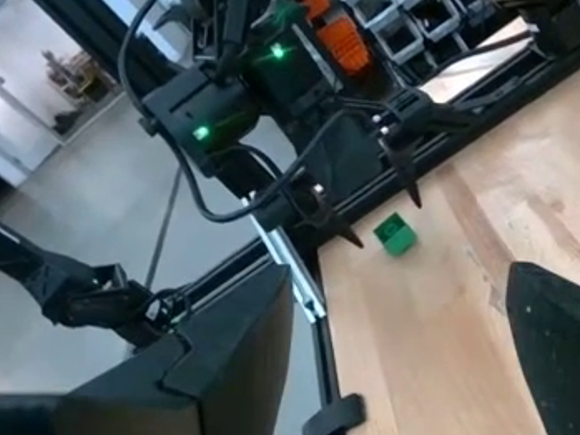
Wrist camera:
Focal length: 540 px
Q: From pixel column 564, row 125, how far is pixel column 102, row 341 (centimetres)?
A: 269.6
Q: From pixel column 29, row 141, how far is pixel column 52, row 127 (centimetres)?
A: 22.9
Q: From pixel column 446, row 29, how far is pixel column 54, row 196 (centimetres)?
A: 449.1
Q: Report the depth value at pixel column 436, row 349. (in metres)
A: 0.418
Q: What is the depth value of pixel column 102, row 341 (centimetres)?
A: 280.1
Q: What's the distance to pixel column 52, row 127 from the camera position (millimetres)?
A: 4939
